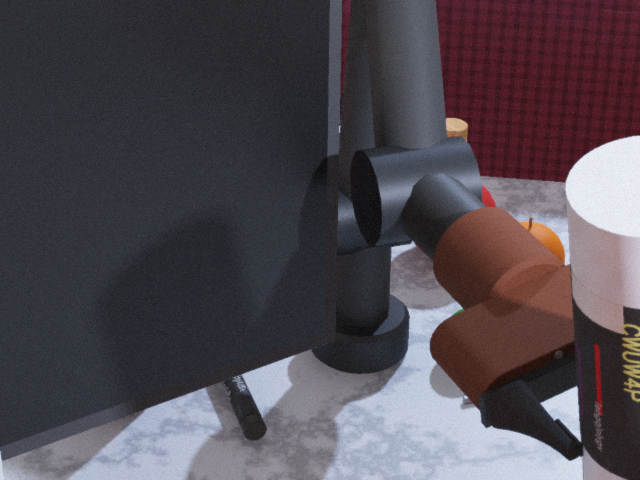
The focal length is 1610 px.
Distance (the marker at pixel <244, 408>, point <187, 70>) - 34.6 cm.
point <444, 31> depth - 172.0 cm.
the marker at pixel <244, 408> camera distance - 117.3 cm.
straight-line distance point <11, 435> to point <444, 31> - 89.6 cm.
viewer distance to point <187, 70> - 90.6 cm.
point <11, 435> depth (from camera) - 95.3 cm.
point <199, 278> distance from lens - 98.0 cm.
point <75, 166> observed depth - 89.3 cm.
